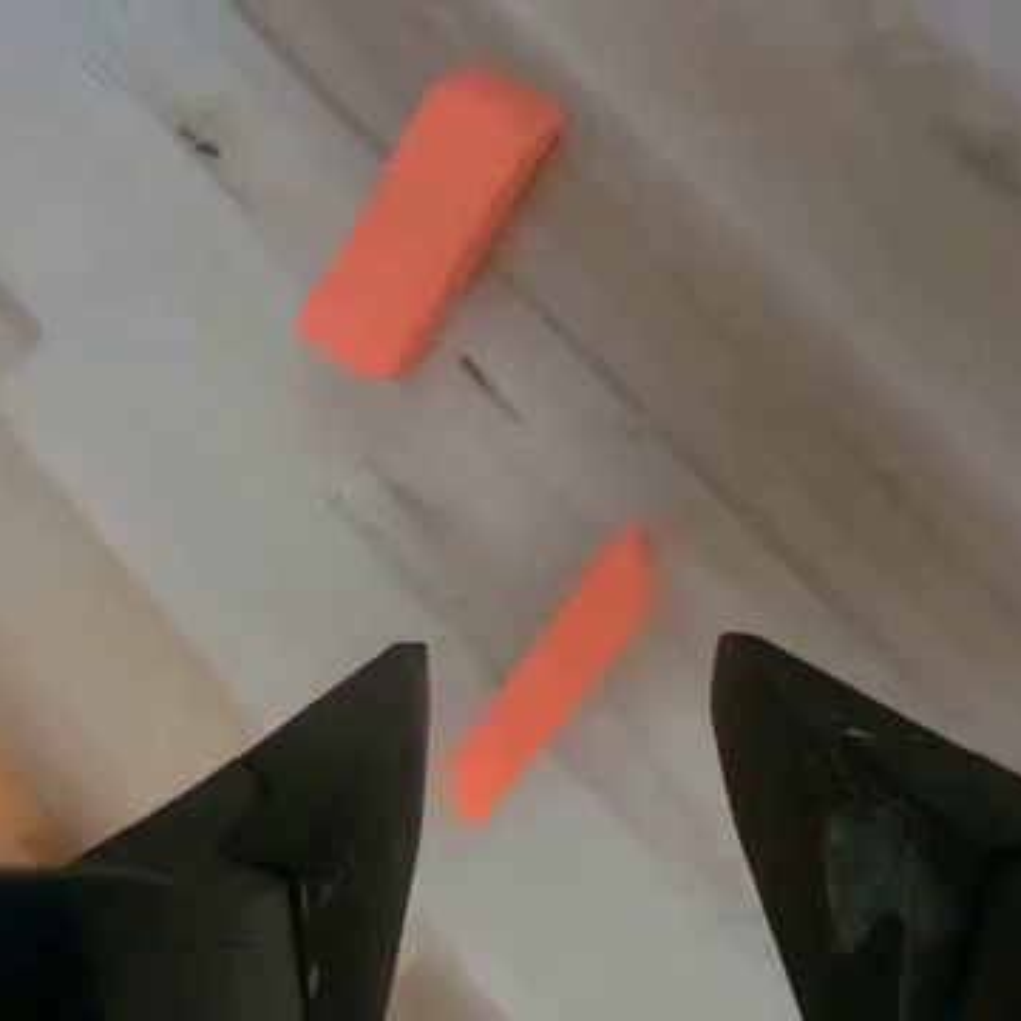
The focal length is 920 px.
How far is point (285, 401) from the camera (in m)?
0.18
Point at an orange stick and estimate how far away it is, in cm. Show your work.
Location: (594, 625)
Edges: (460, 811), (645, 553)
Size in the image = sqrt((645 - 460)^2 + (811 - 553)^2) = 317 px
True size ≈ 6.0 cm
Distance from the camera = focal length * true size / size in the image = 920 * 6.0 / 317 = 17.4 cm
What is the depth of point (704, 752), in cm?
16.2
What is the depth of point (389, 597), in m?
0.18
